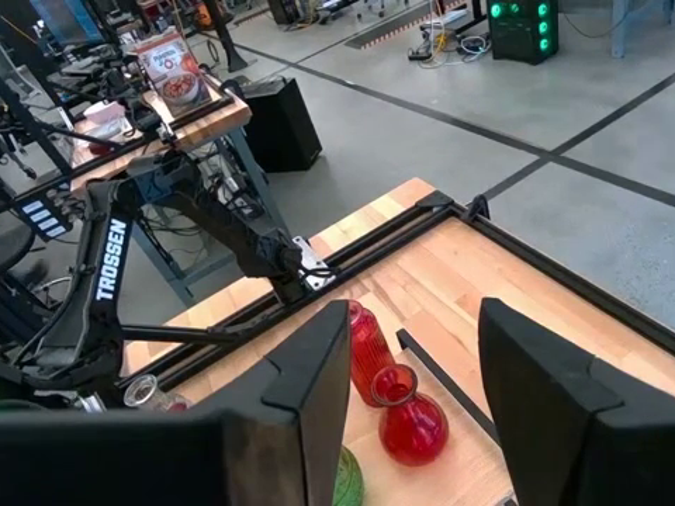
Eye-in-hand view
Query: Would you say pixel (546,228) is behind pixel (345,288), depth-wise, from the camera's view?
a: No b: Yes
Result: b
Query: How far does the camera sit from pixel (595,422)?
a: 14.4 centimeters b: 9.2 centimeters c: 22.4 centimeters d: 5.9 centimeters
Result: d
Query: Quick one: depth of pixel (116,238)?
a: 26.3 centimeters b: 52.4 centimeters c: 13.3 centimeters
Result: b
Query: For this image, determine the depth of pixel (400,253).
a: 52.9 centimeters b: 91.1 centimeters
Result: b
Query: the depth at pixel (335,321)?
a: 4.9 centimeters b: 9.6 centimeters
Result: b
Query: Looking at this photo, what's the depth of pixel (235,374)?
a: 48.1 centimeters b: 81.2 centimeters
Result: b
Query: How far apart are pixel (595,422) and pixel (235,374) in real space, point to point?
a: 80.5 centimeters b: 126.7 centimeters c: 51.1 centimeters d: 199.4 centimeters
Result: a
